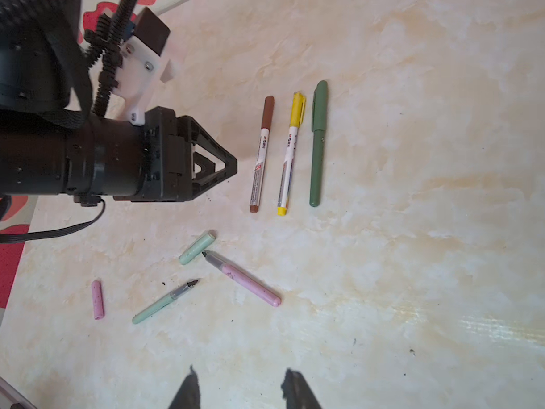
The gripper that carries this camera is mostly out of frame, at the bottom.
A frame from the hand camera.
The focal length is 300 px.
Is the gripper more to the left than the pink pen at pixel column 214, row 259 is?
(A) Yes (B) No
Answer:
(B)
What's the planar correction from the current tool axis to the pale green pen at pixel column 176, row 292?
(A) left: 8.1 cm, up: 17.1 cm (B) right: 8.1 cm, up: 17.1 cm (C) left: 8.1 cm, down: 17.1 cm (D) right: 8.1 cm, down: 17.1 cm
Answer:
(C)
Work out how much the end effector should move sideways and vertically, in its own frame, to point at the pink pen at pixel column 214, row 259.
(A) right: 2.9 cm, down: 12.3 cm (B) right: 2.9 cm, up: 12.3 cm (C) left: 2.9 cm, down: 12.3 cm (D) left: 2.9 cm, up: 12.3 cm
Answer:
(C)
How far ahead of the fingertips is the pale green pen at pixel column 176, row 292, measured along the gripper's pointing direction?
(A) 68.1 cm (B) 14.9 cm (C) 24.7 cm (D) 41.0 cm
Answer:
(C)
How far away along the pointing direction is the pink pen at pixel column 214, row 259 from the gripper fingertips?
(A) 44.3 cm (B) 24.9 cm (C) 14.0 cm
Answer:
(B)
